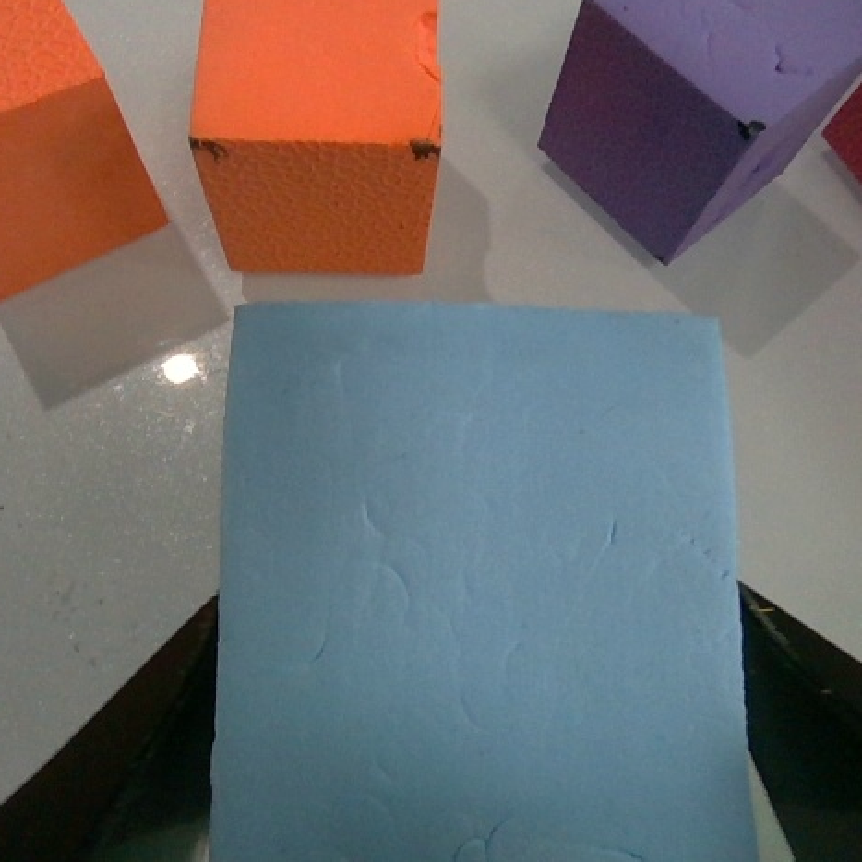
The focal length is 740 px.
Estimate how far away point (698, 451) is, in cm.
8.0
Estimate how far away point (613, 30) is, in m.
0.19
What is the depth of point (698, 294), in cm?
22.6
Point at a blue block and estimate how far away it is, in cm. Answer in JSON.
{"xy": [482, 659], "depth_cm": 7.3}
